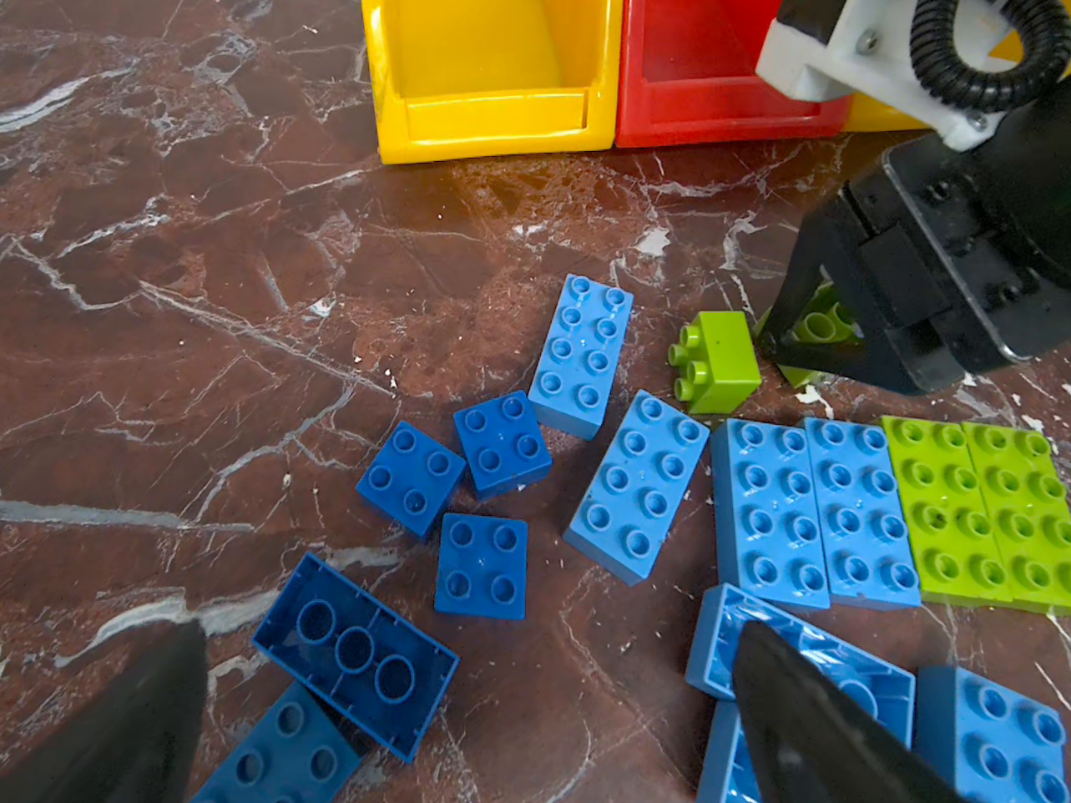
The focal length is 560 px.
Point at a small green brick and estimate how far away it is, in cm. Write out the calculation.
Position in the image: (713, 351)
Opposite edges: (680, 370), (754, 354)
Span in the image = sqrt((754 - 680)^2 + (370 - 354)^2) = 76 px
Physical span: about 3.0 cm
Distance from the camera = focal length * physical span / span in the image = 560 * 3.0 / 76 = 22.1 cm
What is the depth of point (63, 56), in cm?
35.5
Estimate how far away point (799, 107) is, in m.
0.29
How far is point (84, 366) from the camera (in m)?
0.26
